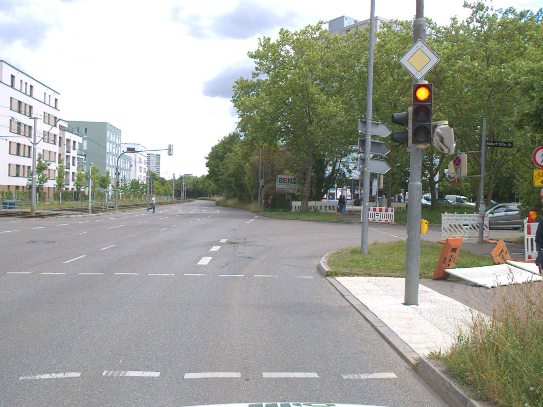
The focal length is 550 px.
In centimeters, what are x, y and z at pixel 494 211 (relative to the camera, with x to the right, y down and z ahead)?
(1343, 46, 3325)

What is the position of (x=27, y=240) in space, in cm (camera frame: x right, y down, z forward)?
(-830, 119, 1854)

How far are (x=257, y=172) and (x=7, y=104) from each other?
3662cm

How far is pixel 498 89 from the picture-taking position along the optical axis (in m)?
34.0

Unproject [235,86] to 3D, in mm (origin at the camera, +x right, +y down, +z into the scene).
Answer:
(-2969, -9102, 44679)

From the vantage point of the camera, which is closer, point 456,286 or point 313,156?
point 456,286

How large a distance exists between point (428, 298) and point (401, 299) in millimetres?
472

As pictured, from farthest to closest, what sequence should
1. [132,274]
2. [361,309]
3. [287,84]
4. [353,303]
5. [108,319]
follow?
[287,84], [132,274], [353,303], [361,309], [108,319]

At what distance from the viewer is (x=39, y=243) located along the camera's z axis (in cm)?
1770

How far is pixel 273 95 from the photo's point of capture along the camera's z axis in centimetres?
4318

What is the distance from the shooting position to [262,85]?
43939 millimetres

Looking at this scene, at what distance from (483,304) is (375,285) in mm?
5425

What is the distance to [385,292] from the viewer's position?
353 inches

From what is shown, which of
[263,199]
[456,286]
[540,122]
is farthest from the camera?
[263,199]

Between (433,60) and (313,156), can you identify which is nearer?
(433,60)

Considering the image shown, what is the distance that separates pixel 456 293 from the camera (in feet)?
29.9

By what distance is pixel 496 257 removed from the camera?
38.3ft

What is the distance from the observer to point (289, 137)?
5098 centimetres

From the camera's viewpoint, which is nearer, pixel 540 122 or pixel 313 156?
pixel 540 122

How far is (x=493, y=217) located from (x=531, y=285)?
1237 inches

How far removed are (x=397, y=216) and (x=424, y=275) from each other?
1096 inches

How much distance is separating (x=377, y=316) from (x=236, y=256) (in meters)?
7.51

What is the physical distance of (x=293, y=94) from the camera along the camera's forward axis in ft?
162
